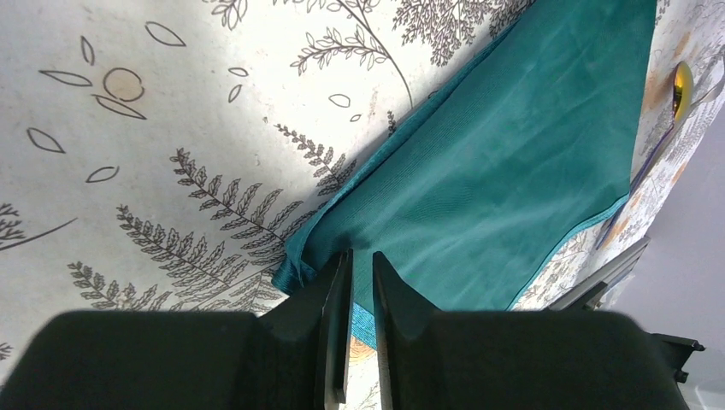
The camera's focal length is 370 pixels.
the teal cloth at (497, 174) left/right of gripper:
Right
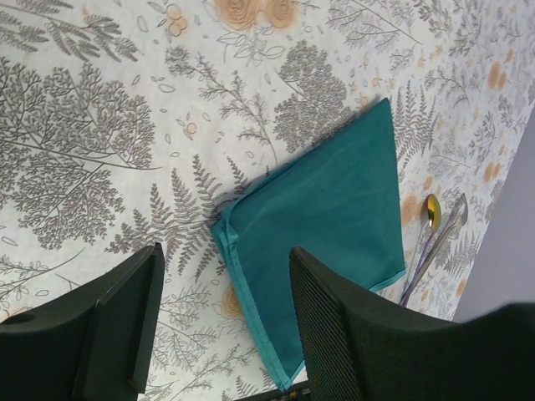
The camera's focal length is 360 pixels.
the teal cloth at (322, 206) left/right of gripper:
Right
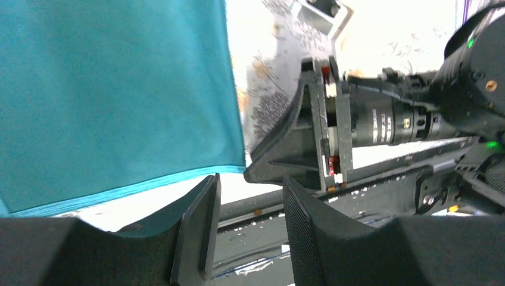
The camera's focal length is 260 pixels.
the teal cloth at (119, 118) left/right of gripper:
Left
